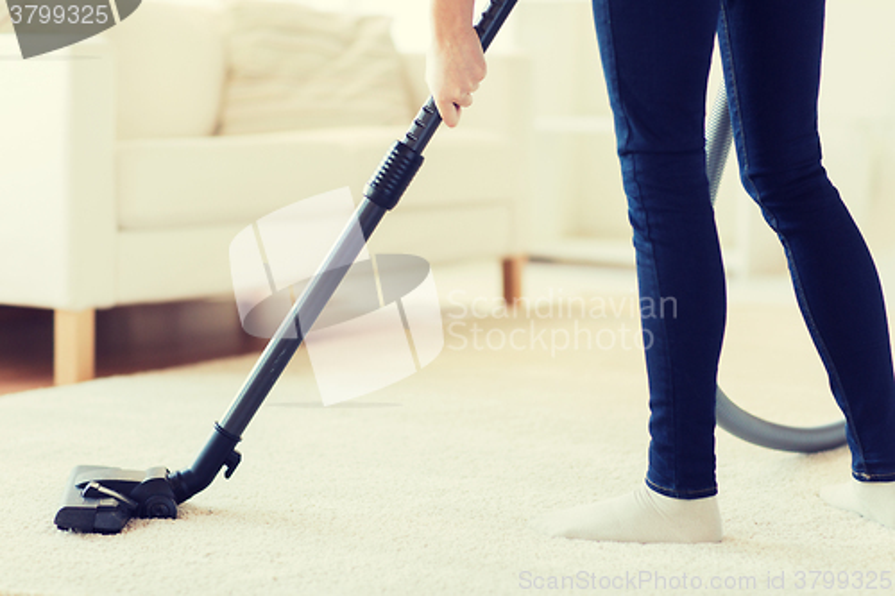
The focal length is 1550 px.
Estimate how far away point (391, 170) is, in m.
2.284
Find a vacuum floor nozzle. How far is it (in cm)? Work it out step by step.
Location: (113, 498)
Edge pixels: (59, 509), (172, 491)
Size in pixels = √((172 - 59)² + (509 - 491)²) = 114 px
Physical size ≈ 16.9 cm
Depth = focal length · physical size / size in pixels = 1550 · 16.9 / 114 = 229.8 cm
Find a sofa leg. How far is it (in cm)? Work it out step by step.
Location: (74, 346)
Edge pixels: (72, 382), (76, 312)
Size in pixels = √((76 - 72)² + (382 - 312)²) = 70 px
Physical size ≈ 14.2 cm
Depth = focal length · physical size / size in pixels = 1550 · 14.2 / 70 = 314.4 cm
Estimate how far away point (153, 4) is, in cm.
394.2
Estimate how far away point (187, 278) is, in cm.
332.8
